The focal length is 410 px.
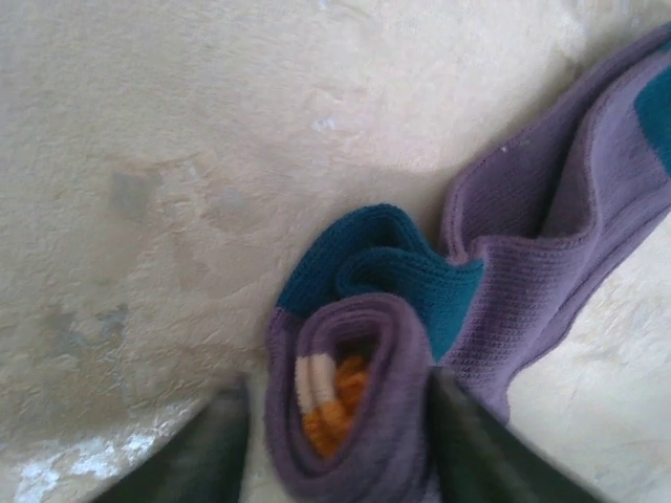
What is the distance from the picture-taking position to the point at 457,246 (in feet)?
0.35

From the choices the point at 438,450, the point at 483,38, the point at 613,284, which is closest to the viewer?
the point at 438,450

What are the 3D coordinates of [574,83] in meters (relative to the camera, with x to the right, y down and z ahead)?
(0.076, -0.052, 0.126)

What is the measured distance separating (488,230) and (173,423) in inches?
3.86

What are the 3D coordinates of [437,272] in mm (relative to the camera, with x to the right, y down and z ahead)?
(25, 6, 96)

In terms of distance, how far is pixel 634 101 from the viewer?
0.13 m

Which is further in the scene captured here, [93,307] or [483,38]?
[483,38]

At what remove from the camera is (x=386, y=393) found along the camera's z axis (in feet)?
0.26

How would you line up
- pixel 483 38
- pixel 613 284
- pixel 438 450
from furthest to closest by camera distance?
pixel 613 284 > pixel 483 38 > pixel 438 450

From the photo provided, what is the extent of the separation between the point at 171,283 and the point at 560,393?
17.8 centimetres

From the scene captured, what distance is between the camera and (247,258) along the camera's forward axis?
95 mm

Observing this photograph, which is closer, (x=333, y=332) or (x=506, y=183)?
(x=333, y=332)

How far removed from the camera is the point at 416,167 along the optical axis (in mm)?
110

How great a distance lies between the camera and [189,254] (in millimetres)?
89

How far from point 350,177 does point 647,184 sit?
0.376 feet

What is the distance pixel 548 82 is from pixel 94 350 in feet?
0.46

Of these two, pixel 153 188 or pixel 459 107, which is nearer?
pixel 153 188

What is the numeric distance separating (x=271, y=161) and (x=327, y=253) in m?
0.03

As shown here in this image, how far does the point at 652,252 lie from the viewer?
0.604 feet

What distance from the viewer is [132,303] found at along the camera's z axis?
8.6cm

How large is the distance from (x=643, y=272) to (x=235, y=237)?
0.624ft

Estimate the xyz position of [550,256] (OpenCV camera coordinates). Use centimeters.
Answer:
(5.5, 0.2, 10.1)

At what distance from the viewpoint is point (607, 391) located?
206 millimetres
